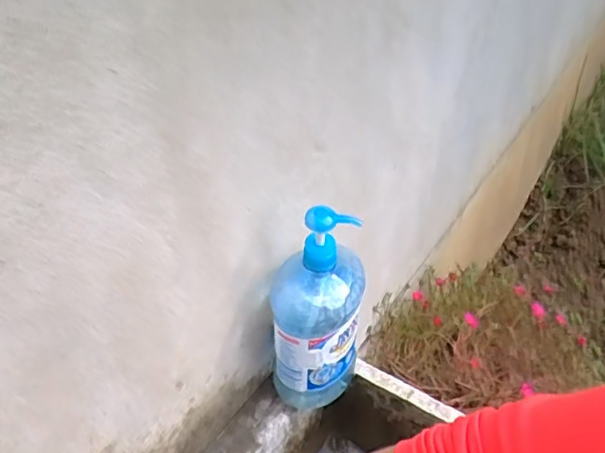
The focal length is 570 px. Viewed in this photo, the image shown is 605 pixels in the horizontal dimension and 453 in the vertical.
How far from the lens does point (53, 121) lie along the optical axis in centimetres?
36.5

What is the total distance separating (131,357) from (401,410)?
0.377 meters

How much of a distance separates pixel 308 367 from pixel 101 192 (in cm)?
33.2

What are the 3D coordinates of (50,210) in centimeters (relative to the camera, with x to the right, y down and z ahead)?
(-17.1, -1.1, 38.8)

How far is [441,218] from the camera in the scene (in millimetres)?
1125

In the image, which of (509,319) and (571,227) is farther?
(571,227)

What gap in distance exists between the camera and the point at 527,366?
3.337ft

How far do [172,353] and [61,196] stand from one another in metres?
0.225

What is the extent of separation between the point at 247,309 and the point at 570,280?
1.358 meters

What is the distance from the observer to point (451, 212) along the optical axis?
114.4 cm

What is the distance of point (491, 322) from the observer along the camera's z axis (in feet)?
3.512

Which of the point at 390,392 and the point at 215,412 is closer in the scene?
the point at 215,412

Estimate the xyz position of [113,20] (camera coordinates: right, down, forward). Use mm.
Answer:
(-123, -134, 371)

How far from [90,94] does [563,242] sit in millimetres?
1668

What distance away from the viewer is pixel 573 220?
71.51 inches

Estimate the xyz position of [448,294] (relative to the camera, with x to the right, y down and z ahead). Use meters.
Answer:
(0.300, 0.140, 1.177)

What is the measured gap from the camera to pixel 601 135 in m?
2.031

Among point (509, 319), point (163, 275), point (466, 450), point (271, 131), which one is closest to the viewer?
point (466, 450)

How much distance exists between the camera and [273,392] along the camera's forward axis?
28.63 inches

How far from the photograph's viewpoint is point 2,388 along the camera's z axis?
0.409m

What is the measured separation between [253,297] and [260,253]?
0.056 m

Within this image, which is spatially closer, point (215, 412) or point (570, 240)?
point (215, 412)

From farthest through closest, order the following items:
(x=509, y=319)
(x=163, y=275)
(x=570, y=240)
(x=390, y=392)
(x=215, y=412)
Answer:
(x=570, y=240) → (x=509, y=319) → (x=390, y=392) → (x=215, y=412) → (x=163, y=275)
